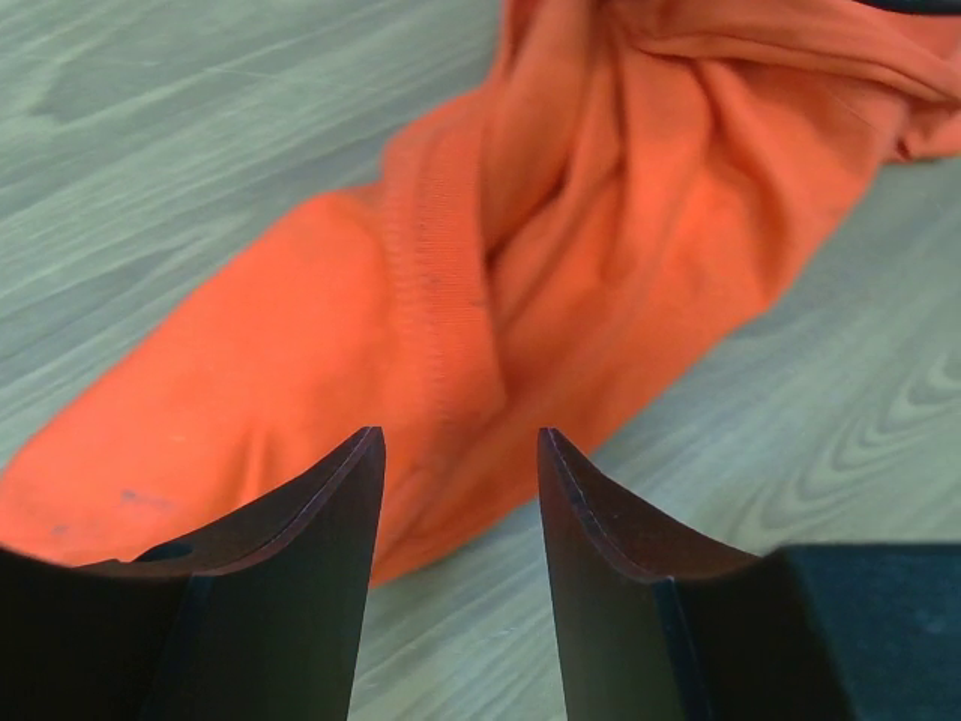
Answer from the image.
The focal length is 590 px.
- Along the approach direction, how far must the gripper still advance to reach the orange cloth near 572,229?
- Along the gripper's pointing direction, the orange cloth near 572,229 lies ahead of the fingertips by 9.6cm.
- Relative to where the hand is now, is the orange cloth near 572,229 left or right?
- With the gripper as reference, the orange cloth near 572,229 sits to the right.
